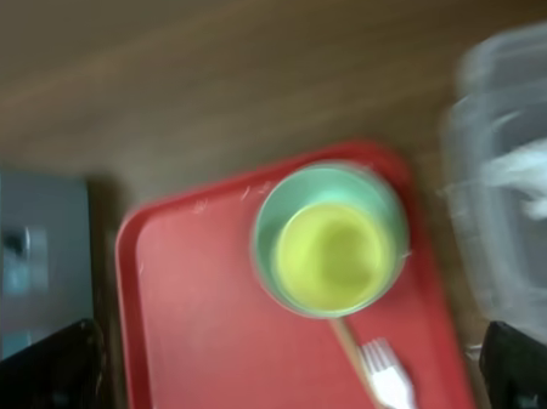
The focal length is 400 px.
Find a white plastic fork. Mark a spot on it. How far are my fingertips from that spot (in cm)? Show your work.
Where the fingertips would meet: at (290, 338), depth ≈ 9.5 cm
White plastic fork: at (388, 379), depth ≈ 31.7 cm
Forward = object depth − fingertip depth = 31.7 − 9.5 = 22.2 cm
Right of the fingertips ≈ 7.8 cm
Down from the fingertips ≈ 11.5 cm
Distance = √(forward² + right² + down²) = √(22.2² + 7.8² + 11.5²) = 26.2 cm
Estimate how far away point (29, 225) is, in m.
0.38
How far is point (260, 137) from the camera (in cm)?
39.7
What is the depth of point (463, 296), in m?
0.32
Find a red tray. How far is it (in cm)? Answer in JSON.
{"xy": [226, 354], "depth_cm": 36.6}
